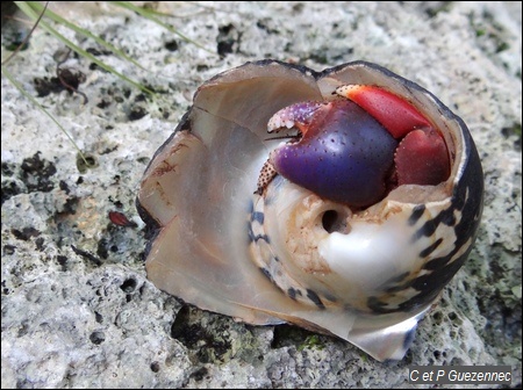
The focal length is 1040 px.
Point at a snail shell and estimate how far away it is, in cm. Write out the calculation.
Position in the image: (302, 221)
Edge pixels: (142, 188), (479, 221)
Span in the image = √((479 - 142)² + (221 - 188)²) = 339 px
Actual span ≈ 7.0 cm
Distance from the camera = focal length · actual span / span in the image = 1040 · 7.0 / 339 = 21.5 cm
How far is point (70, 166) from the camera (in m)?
0.236
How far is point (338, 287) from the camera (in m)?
0.207
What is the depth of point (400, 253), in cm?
19.7
